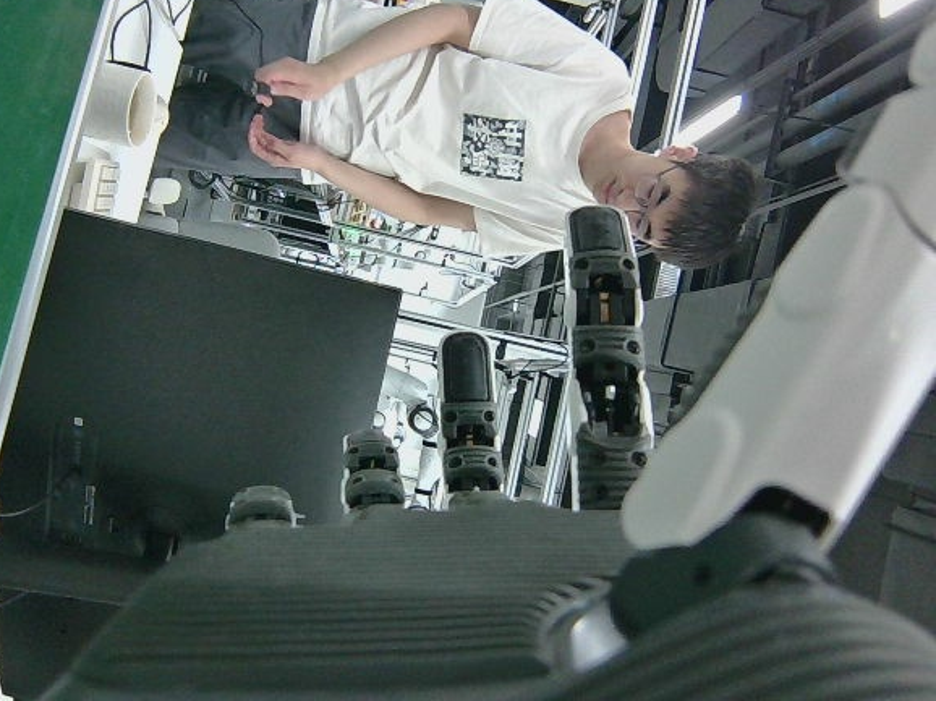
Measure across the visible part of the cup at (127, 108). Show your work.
Physical size ≈ 8.3 cm
Edge pixels: (120, 142), (136, 68)
Size in pixels = √((136 − 120)² + (142 − 68)²) = 76 px
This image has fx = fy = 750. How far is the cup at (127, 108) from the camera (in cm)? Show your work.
Distance = focal length × physical size ÷ size in pixels = 750 × 8.3 ÷ 76 = 81.9 cm
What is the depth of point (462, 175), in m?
1.59
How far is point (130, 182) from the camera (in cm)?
109.1
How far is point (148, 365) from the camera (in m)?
0.62
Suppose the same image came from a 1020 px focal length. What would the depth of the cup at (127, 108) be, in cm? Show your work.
Distance = focal length × physical size ÷ size in pixels = 1020 × 8.3 ÷ 76 = 111.4 cm
